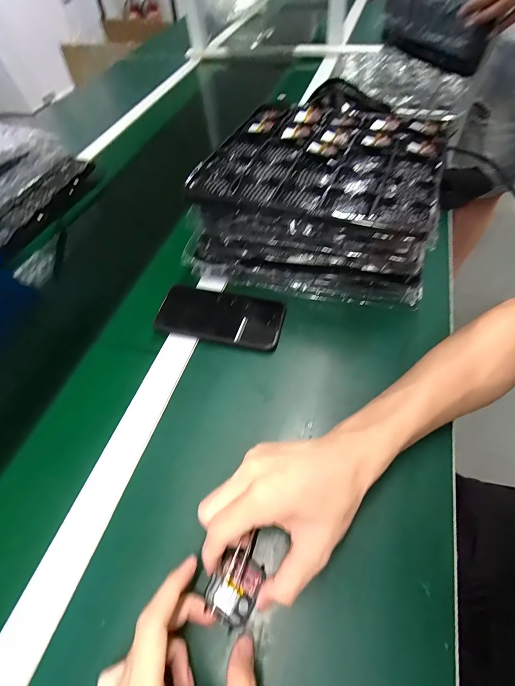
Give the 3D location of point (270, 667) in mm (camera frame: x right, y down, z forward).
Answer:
(10, 244, 242)

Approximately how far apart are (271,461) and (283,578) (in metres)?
0.084

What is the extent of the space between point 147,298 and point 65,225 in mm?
312

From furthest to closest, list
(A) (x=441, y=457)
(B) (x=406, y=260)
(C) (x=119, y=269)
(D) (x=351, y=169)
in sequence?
(C) (x=119, y=269), (D) (x=351, y=169), (B) (x=406, y=260), (A) (x=441, y=457)

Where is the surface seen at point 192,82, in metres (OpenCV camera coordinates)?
(-0.237, -0.960, 1.186)

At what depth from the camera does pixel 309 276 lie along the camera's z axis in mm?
409

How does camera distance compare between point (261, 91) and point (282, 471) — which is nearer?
point (282, 471)

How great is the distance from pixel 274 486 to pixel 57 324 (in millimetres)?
548

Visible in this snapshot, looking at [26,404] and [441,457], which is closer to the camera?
[441,457]

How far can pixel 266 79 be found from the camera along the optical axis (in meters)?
1.071

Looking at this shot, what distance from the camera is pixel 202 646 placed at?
263 millimetres

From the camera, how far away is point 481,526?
417mm

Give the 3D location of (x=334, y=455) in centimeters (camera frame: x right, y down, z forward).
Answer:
(6.2, 9.1, 26.0)

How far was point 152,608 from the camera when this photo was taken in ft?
0.710

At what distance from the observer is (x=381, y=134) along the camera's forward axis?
435 millimetres

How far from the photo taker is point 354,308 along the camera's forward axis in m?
0.429

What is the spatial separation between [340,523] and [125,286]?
2.525 feet

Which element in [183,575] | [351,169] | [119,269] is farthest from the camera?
[119,269]

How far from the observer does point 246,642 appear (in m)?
0.241

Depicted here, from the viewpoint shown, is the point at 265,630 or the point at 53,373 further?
the point at 53,373

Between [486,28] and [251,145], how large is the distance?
1.387 ft

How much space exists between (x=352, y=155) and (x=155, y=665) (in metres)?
0.522

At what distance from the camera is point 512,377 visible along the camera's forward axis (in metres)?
0.306
